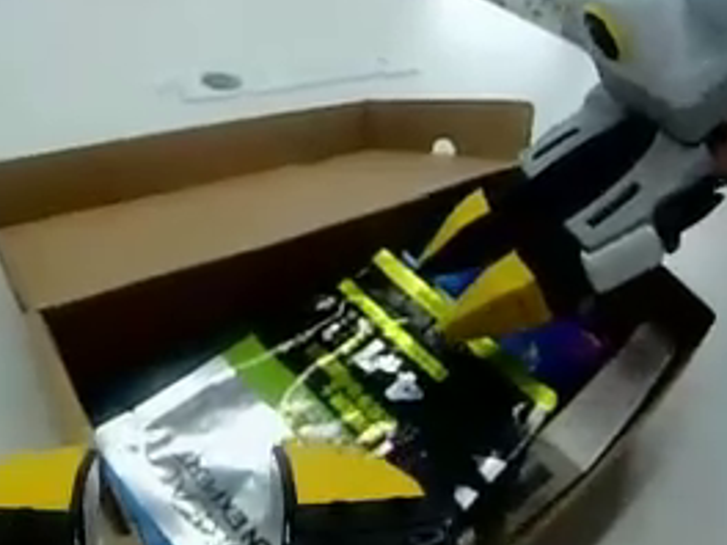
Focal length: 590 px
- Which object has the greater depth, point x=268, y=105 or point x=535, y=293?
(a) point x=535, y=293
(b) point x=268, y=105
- (b) point x=268, y=105
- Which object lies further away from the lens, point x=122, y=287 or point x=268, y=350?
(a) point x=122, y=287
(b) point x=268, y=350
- (b) point x=268, y=350
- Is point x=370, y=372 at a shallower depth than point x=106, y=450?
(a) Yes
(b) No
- (b) No
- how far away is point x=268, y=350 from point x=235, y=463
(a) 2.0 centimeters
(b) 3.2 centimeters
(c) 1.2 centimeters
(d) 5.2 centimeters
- (d) 5.2 centimeters
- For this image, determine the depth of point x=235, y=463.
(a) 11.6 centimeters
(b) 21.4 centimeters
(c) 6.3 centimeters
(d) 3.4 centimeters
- (b) 21.4 centimeters
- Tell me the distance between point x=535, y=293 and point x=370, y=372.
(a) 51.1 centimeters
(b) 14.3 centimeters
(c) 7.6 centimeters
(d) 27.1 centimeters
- (c) 7.6 centimeters
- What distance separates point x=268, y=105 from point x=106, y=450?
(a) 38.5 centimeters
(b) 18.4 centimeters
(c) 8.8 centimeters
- (a) 38.5 centimeters
